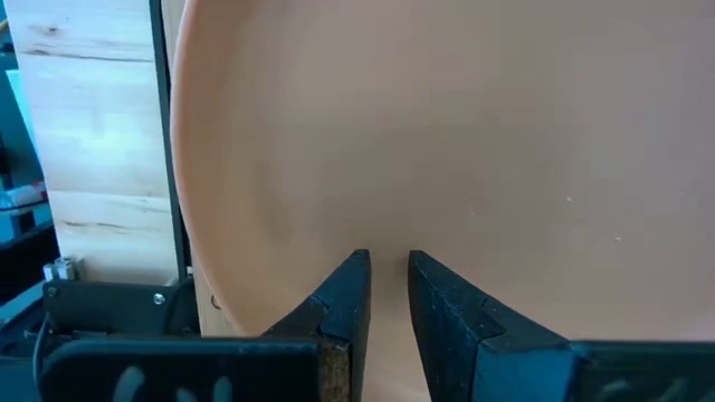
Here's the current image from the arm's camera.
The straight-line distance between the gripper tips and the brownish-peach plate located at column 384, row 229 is 1.2 centimeters.
